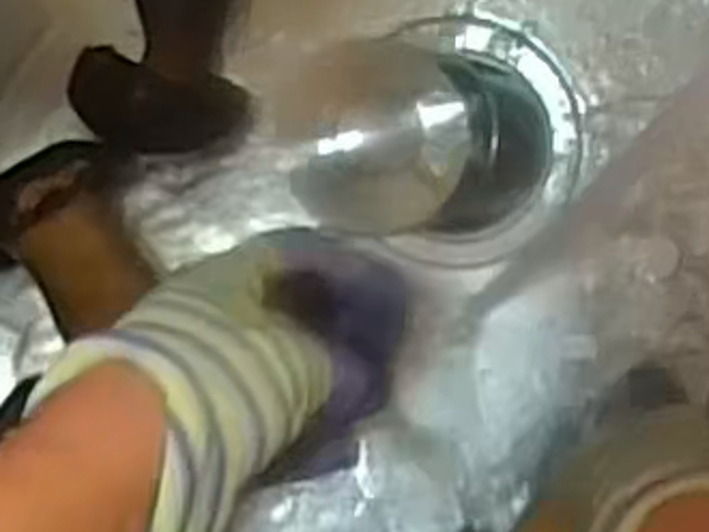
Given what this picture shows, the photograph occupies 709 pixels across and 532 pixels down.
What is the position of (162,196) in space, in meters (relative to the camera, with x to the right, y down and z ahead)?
(-0.083, -0.031, 0.615)

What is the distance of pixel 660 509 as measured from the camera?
444mm

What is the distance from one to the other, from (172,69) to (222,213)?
66mm

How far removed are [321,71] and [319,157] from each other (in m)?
0.038

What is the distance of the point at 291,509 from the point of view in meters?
0.611

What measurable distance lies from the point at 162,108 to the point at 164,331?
0.721ft

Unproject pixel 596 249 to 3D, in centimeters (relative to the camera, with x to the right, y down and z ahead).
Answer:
(10.8, -0.7, 61.5)

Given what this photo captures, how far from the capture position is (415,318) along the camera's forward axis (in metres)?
0.617

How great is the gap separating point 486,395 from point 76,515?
298 millimetres

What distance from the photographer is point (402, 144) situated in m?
0.612

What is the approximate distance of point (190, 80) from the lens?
596 mm

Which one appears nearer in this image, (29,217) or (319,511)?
(29,217)

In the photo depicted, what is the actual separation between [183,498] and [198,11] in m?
0.281

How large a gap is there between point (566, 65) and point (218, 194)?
164 millimetres

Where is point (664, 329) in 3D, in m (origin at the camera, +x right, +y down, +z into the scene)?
(0.139, 0.029, 0.616)

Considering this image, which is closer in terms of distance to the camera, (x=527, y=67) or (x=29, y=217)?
(x=29, y=217)

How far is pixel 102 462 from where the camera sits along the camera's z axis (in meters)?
0.352

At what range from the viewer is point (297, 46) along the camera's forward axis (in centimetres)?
61.4

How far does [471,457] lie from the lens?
613mm

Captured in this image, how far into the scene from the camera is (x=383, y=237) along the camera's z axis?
2.017ft
